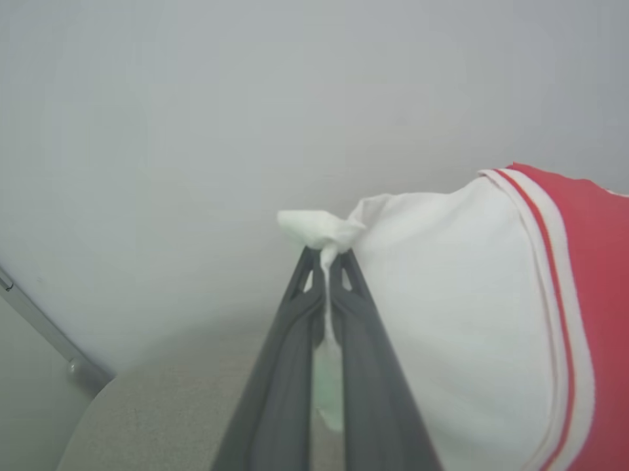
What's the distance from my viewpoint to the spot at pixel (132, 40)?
The camera is 32.9 centimetres from the spot at pixel (132, 40).
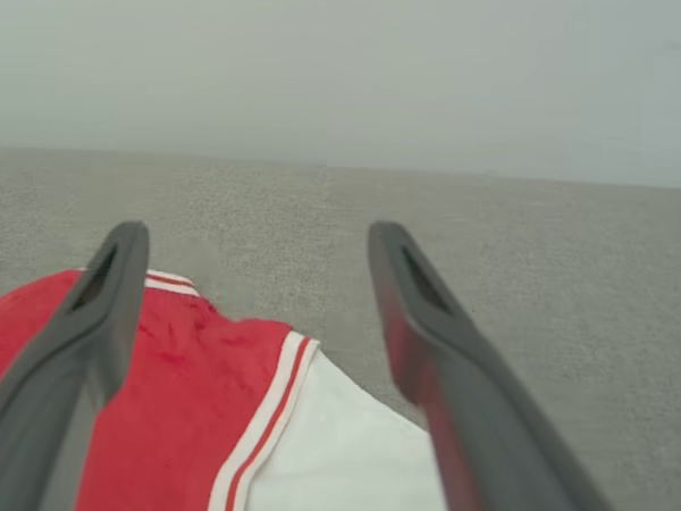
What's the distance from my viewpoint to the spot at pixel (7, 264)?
The camera is 33.7 centimetres from the spot at pixel (7, 264).
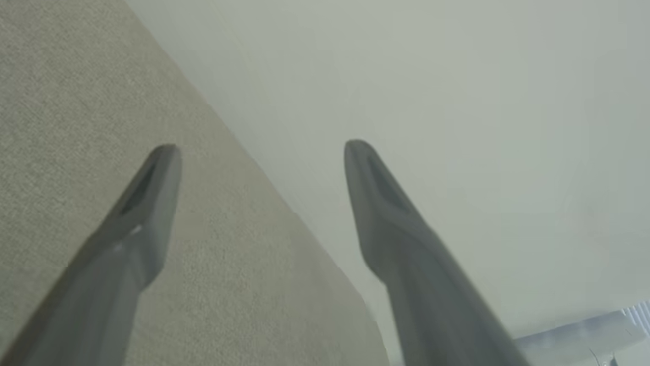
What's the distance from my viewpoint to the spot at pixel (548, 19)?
The camera is 61.3 centimetres from the spot at pixel (548, 19).
